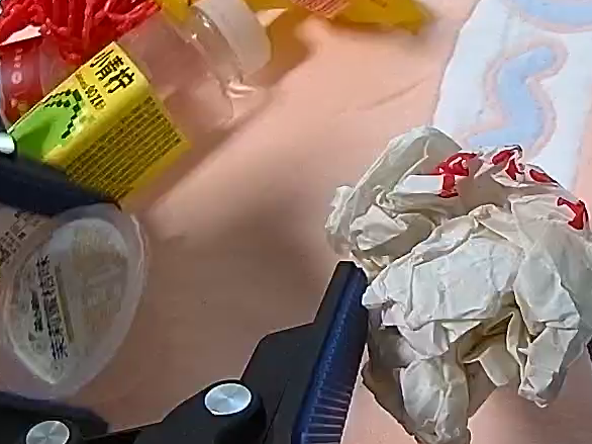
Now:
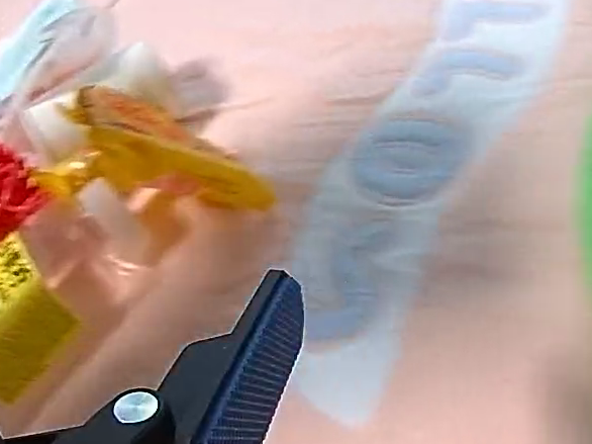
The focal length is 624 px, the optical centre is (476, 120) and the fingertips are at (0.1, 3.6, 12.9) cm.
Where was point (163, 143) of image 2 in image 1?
out of view
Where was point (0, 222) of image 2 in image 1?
[97, 33]
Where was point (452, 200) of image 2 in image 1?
out of view
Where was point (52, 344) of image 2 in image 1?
[147, 160]
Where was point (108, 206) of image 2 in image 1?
[231, 16]
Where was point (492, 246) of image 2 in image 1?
out of view
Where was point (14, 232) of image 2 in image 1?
[113, 43]
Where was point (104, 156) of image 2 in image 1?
out of view
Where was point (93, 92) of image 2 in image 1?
out of view
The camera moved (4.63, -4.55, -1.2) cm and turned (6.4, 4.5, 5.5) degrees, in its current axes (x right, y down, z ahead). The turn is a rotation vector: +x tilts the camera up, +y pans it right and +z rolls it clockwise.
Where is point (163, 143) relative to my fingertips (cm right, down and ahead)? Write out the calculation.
Same point in image 1: out of view, so can't triangulate
Depth by eye ≈ 23.4 cm
Right of the camera ≈ -12.9 cm
Down from the camera ≈ 1.0 cm
From the fingertips = (right, down, depth) − fingertips = (-12.9, 1.0, 23.4) − (0.1, 3.6, 12.9) = (-13.0, -2.6, 10.5) cm
Between the fingers? no
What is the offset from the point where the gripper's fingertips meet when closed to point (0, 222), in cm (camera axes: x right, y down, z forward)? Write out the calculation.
Same point in image 1: (97, 33)
Lens distortion: too large to triangulate
Depth by eye ≈ 23.2 cm
Right of the camera ≈ -22.9 cm
Down from the camera ≈ 4.9 cm
From the fingertips = (right, down, depth) − fingertips = (-22.9, 4.9, 23.2) − (0.1, 3.6, 12.9) = (-23.0, 1.3, 10.3) cm
Between the fingers? no
